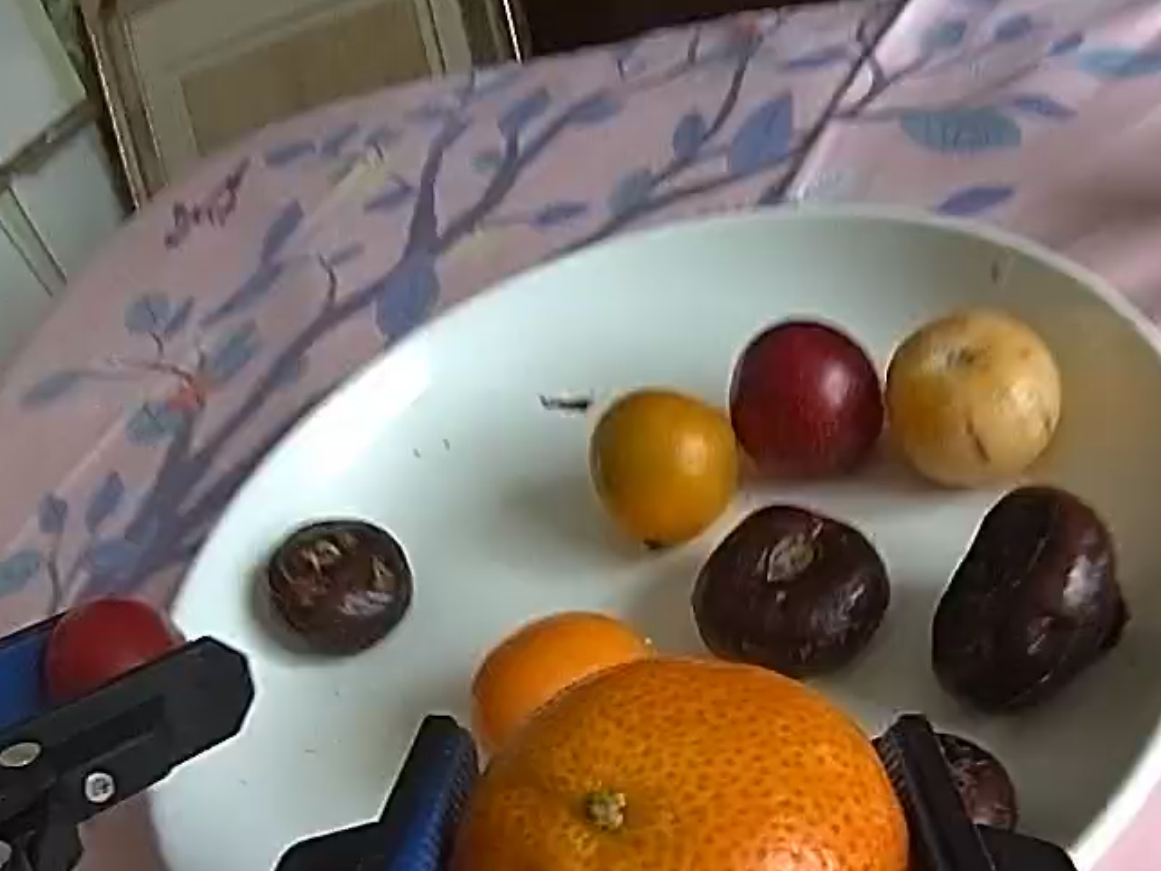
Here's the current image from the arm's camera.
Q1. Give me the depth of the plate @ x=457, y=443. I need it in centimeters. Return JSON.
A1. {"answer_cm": 33.5}

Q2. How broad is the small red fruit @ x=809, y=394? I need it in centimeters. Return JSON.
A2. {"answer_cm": 3.7}

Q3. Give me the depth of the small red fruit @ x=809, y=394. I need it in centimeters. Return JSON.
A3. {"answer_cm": 26.1}

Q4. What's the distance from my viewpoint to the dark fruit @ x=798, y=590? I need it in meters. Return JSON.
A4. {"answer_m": 0.230}

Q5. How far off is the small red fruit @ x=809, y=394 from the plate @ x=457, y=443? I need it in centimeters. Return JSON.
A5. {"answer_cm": 12.3}

